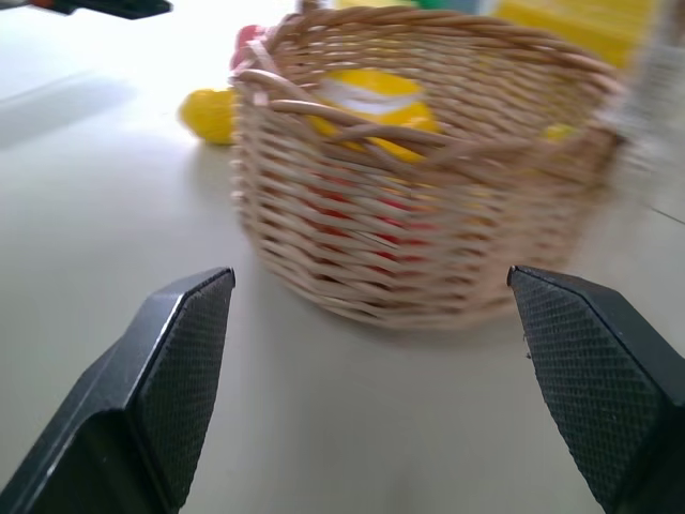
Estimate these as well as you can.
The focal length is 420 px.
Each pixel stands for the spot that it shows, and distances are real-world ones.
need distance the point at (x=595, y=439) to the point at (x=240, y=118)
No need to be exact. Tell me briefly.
176 millimeters or so.
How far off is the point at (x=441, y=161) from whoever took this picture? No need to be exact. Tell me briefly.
Estimated at 146 millimeters.
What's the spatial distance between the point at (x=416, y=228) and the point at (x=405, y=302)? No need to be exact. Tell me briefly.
~44 millimeters
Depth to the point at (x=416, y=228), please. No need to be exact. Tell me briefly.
That's 165 millimeters.
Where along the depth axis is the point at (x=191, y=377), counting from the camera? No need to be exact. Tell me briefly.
Close to 74 millimeters.
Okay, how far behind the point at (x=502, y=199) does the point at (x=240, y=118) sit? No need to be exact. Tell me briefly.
By about 34 millimeters.
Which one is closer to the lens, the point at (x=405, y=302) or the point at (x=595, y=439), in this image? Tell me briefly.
It looks like the point at (x=595, y=439) is nearer.
